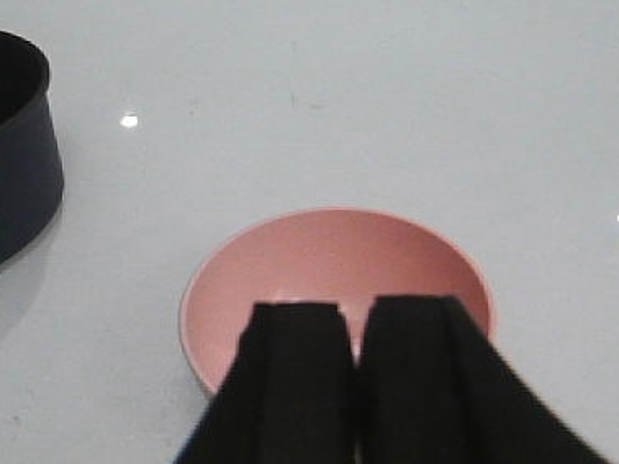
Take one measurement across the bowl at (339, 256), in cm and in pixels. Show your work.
Physical size ~ 13.3 cm
Edges: (180, 317), (468, 257)
Size in pixels = sqrt((468 - 180)**2 + (317 - 257)**2) = 294 px
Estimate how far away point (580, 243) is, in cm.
47.0
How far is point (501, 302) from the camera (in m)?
0.430
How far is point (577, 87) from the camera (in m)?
0.626
